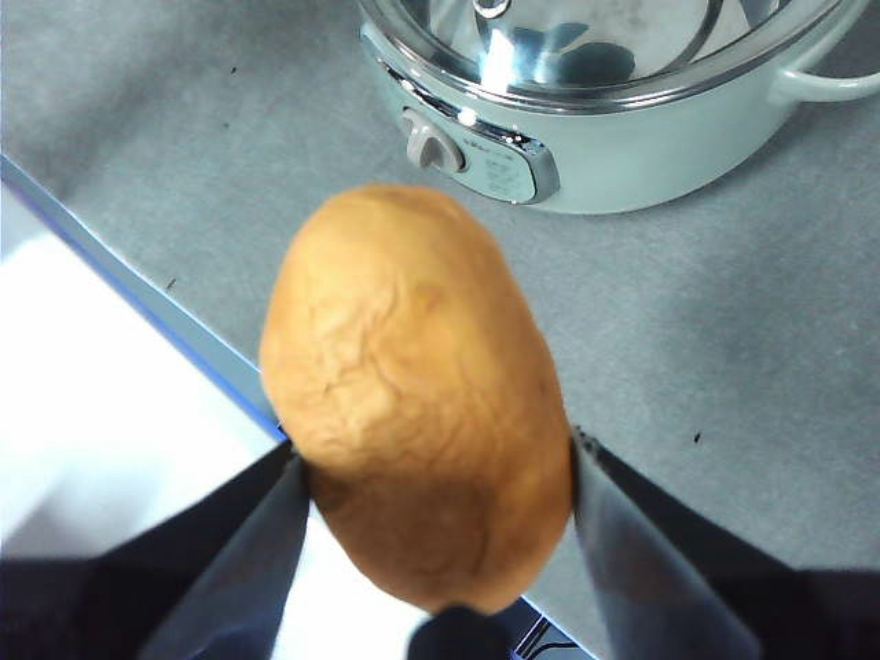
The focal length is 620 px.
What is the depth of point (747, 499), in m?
0.34
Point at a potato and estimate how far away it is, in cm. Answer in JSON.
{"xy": [410, 384], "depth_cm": 10.3}
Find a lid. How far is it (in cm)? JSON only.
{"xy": [557, 54], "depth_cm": 35.7}
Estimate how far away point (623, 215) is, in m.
0.37
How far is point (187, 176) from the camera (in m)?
0.44
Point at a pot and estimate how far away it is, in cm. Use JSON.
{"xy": [569, 106], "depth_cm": 24.9}
